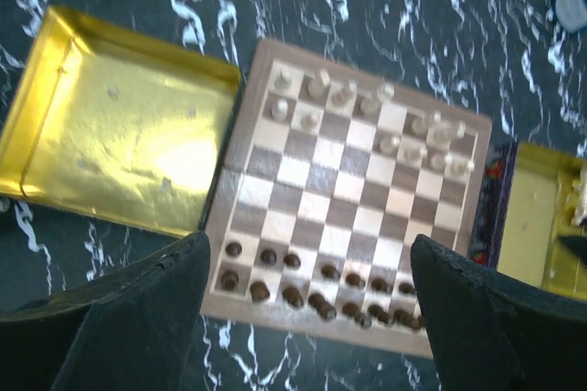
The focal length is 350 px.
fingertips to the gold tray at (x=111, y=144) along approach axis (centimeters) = 17.8
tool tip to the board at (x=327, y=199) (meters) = 0.221
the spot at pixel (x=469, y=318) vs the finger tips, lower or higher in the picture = lower
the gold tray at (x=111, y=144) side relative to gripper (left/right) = left
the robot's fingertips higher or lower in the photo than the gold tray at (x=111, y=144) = lower
